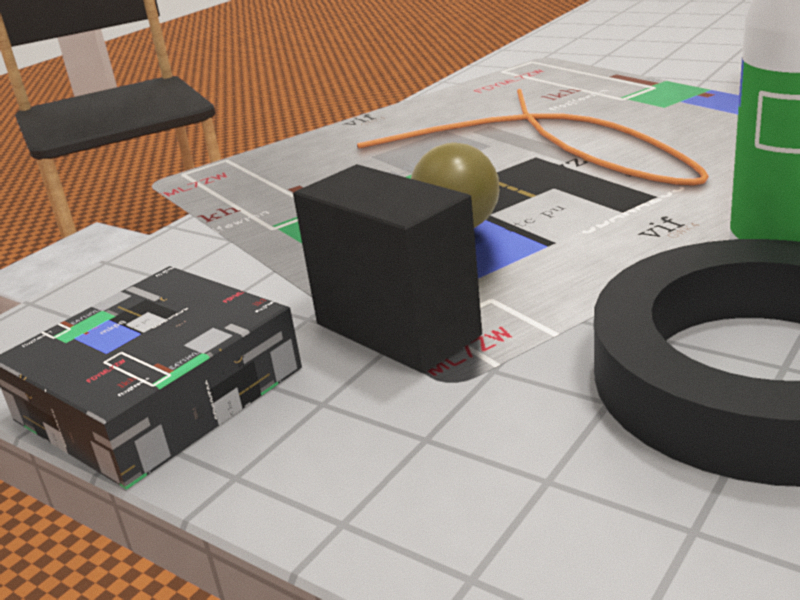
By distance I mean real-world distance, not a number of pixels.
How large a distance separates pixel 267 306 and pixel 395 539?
0.361 ft

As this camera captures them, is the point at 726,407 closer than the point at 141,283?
Yes

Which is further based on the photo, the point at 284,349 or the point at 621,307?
the point at 284,349

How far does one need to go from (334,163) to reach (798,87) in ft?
0.94

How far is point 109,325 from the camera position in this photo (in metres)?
0.34

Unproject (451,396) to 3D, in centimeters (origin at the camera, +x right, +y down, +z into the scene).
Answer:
(1.8, 3.4, 31.9)

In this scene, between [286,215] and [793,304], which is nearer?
[793,304]

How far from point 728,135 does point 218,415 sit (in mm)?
341

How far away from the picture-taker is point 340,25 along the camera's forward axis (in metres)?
4.99

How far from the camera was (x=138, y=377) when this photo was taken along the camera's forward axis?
300 mm

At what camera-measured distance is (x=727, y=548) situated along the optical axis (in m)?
0.24

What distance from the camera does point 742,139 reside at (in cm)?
34.8

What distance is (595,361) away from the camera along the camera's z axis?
311mm

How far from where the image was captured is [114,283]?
0.43 metres

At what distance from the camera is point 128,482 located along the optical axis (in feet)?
0.96

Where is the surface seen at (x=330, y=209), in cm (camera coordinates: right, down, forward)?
(-2.6, -3.3, 33.0)

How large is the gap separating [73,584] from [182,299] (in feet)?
4.24

